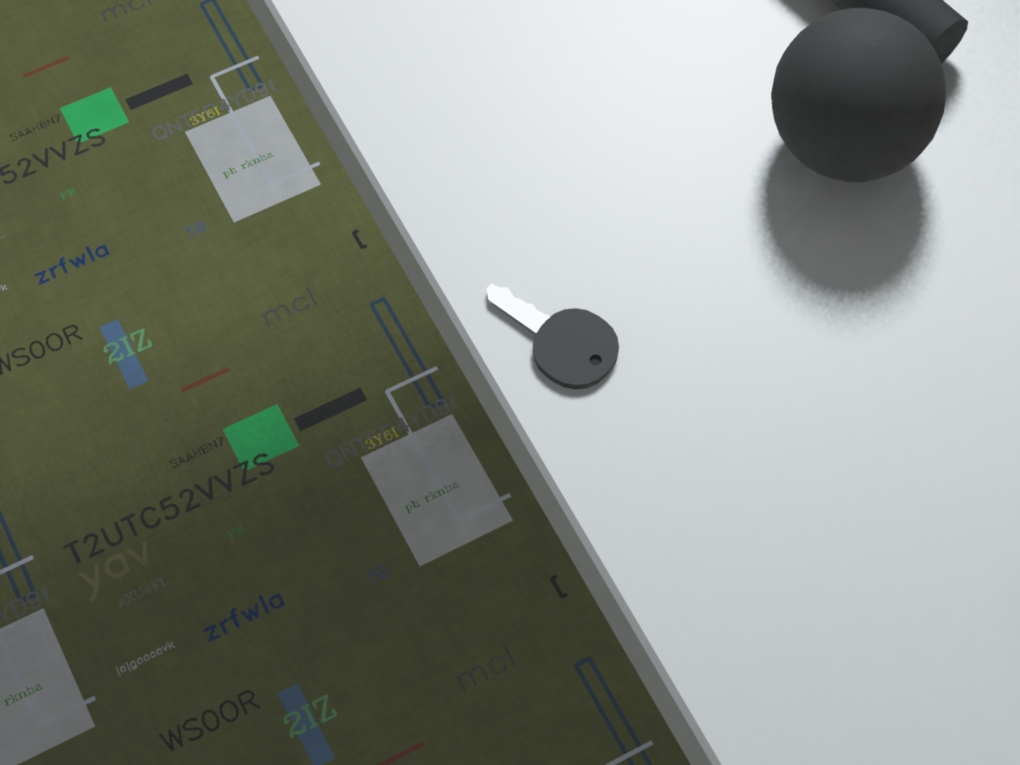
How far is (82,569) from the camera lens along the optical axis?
1.465 metres

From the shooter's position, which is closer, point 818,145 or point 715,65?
point 818,145

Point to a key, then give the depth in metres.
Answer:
(563,340), 0.586 metres

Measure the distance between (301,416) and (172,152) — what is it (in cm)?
29.5

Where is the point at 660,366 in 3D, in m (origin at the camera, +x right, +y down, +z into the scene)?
(0.048, -0.005, 0.585)

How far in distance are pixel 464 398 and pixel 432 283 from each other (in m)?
0.935

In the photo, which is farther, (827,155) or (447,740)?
(447,740)

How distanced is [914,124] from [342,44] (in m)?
0.203

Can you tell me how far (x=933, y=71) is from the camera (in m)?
0.580

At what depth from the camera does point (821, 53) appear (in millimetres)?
577

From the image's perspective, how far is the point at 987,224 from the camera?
61.0 cm

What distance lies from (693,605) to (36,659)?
993mm

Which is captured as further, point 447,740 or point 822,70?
point 447,740

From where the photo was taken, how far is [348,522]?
4.868 ft

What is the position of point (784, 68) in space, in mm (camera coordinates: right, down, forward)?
(89, -102, 589)

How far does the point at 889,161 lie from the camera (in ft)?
1.916

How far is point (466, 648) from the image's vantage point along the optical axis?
1436 mm

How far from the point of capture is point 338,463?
150.7 cm
